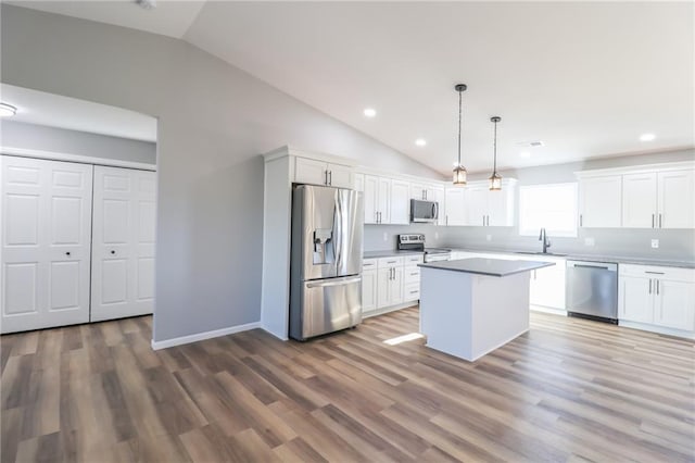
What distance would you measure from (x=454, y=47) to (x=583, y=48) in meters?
1.06

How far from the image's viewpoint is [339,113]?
485 centimetres

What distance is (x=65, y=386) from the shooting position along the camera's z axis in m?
2.67

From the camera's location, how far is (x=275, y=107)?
4395mm

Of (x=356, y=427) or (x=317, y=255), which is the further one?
(x=317, y=255)

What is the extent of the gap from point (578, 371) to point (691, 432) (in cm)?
91

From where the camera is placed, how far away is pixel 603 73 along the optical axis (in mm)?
3084

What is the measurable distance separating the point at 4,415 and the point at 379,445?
2.55m

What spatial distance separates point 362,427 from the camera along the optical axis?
7.15ft

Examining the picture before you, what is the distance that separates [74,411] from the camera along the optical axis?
7.62ft

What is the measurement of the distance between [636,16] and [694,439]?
9.63 feet

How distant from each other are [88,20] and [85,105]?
772 millimetres

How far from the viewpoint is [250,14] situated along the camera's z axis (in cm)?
310

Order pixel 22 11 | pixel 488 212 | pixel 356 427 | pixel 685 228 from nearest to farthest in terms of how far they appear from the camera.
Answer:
pixel 356 427
pixel 22 11
pixel 685 228
pixel 488 212

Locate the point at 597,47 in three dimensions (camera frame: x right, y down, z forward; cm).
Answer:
(211, -155, 275)

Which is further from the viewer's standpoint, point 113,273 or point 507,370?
point 113,273

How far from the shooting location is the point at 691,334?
4000mm

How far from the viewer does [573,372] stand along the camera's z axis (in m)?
3.04

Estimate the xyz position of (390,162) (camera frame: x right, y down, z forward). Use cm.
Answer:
(78, -125, 591)

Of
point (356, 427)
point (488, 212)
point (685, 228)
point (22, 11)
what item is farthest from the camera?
point (488, 212)

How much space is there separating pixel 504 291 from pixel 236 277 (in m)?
3.23

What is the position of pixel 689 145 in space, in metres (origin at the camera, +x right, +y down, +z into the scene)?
(4.58, -1.16, 4.38)
